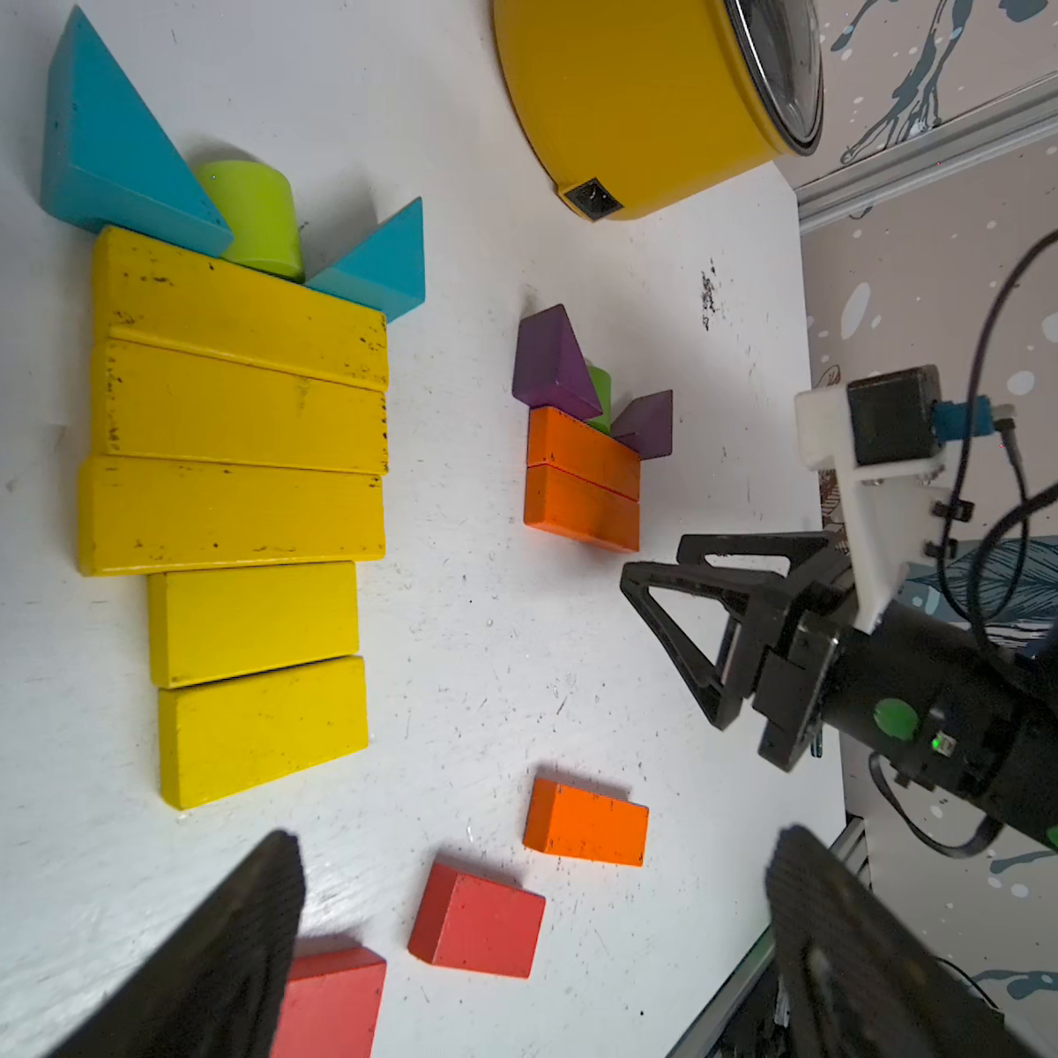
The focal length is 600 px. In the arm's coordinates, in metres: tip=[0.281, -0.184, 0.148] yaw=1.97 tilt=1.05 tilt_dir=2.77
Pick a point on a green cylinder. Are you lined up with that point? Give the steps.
Green cylinder: pixel (254, 221)
Spot straight below the gripper: (215, 764)
Offset right in the picture ~ -0.007 m (measured parallel to the ground, though from here the point appears right of the landing spot)
Offset up in the picture ~ 0.156 m
Picture right, in the arm's axes = (cos(yaw), sin(yaw)) = (cos(1.97), sin(1.97)) = (-0.389, 0.921)
Picture up, in the arm's axes = (-sin(yaw), cos(yaw)) = (-0.921, -0.389)
Move = offset right * picture right + offset up * picture up = -0.007 * (-0.389, 0.921) + 0.156 * (-0.921, -0.389) = (-0.141, -0.067) m
Goal = tip + move = (0.281, -0.184) + (-0.141, -0.067) = (0.140, -0.251) m
Distance to move = sqrt((-0.141)**2 + (-0.067)**2) = 0.156 m
Lined up (within 0.02 m)? 0.156 >= 0.02, so no
